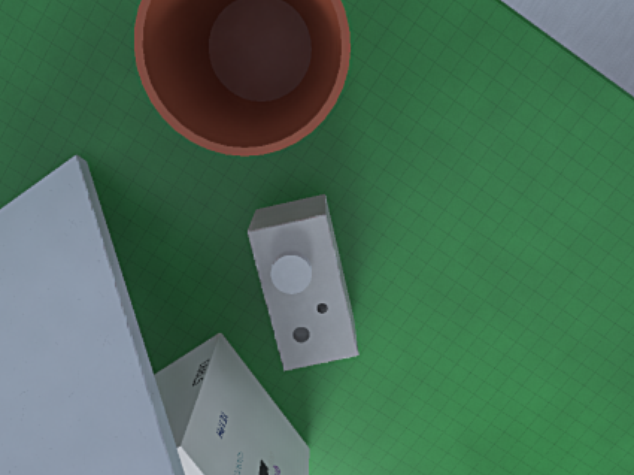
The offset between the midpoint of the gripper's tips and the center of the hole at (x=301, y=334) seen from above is 1.2in.
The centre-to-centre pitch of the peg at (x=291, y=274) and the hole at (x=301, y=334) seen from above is 1.2in.
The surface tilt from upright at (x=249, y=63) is 90°.
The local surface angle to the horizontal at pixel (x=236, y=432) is 90°.
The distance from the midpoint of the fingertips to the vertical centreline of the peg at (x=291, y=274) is 0.5in.
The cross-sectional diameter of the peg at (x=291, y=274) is 0.7in.
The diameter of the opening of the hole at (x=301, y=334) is 0.3in.
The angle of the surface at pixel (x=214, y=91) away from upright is 9°.
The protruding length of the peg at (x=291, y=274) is 0.3in.
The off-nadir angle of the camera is 15°.
